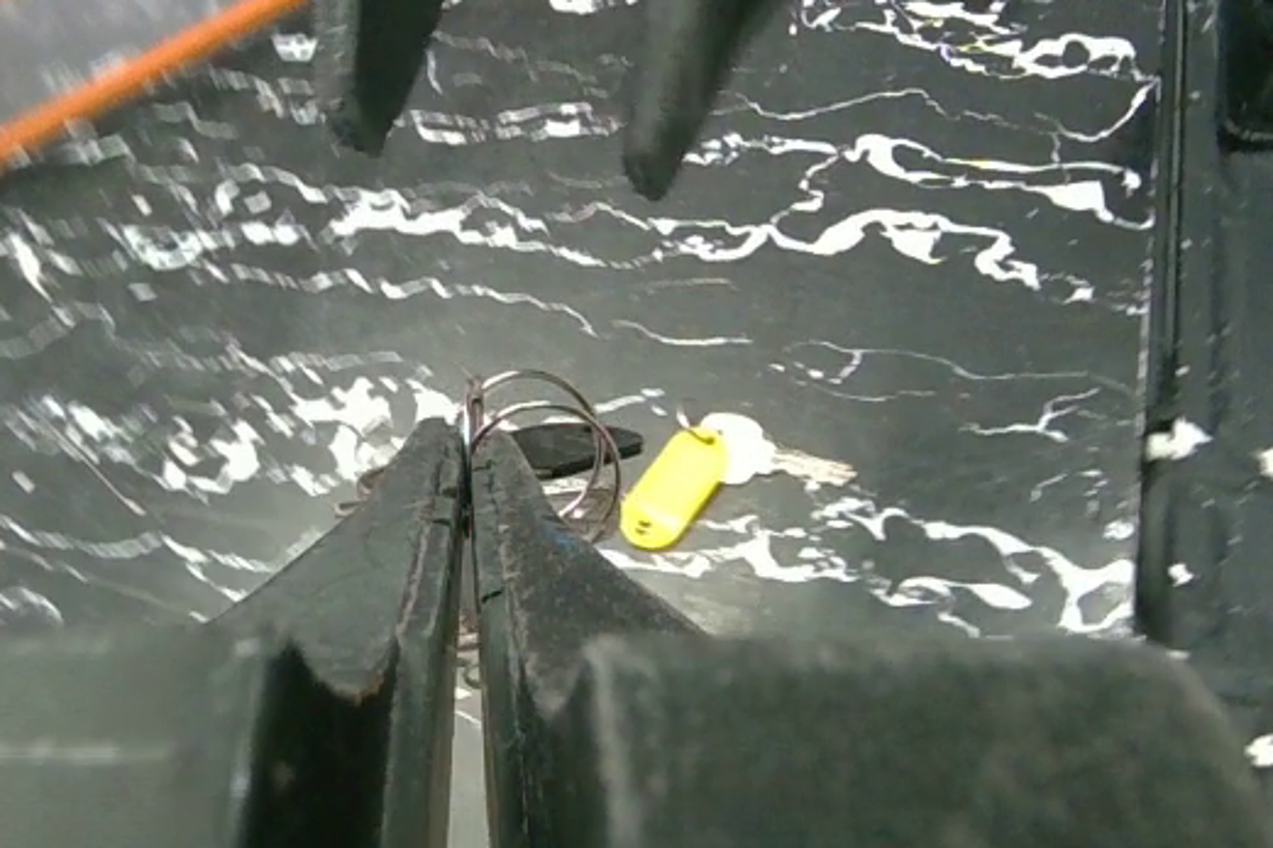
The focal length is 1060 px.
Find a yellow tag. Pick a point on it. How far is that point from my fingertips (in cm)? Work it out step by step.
Where the fingertips would meet: pixel (464, 442), depth ≈ 14.9 cm
Yellow tag: pixel (670, 494), depth ≈ 36.7 cm
Forward = object depth - fingertip depth = 36.7 - 14.9 = 21.8 cm
Right of the fingertips ≈ 6.8 cm
Down from the fingertips ≈ 4.4 cm
Straight-line distance = sqrt(forward^2 + right^2 + down^2) = sqrt(21.8^2 + 6.8^2 + 4.4^2) = 23.3 cm
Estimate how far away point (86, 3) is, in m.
0.657
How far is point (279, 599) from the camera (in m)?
0.083
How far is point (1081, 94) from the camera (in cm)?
42.2
